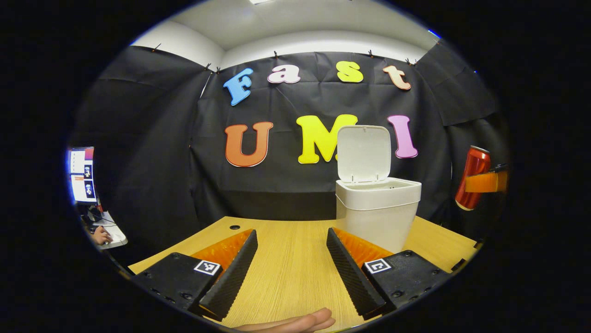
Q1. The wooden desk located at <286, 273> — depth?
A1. roughly 12.7 in

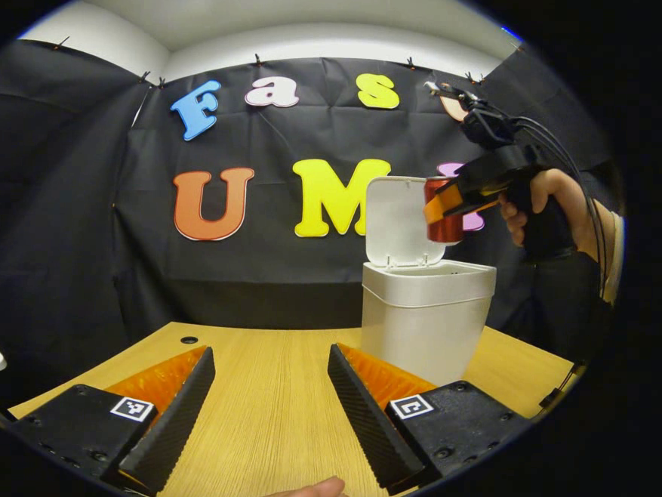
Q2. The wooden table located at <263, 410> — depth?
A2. roughly 11.9 in

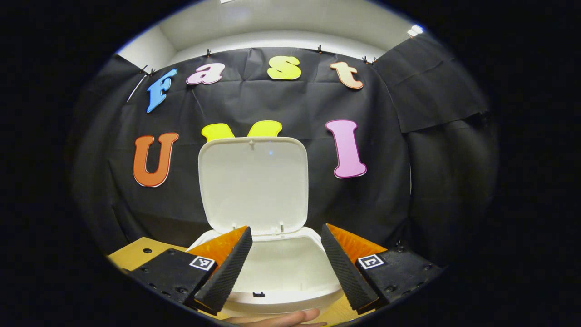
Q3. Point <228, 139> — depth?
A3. roughly 8.6 in

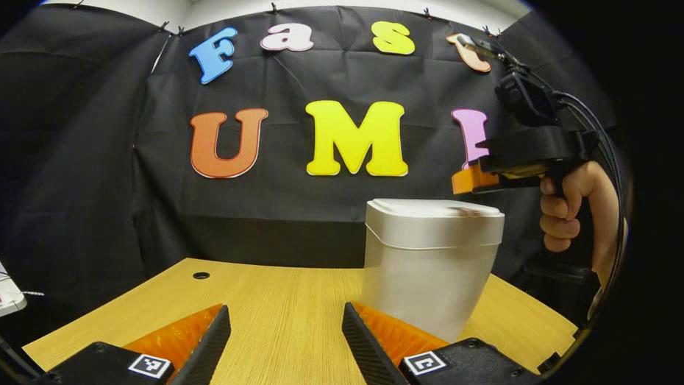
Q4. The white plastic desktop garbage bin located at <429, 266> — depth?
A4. roughly 10.5 in

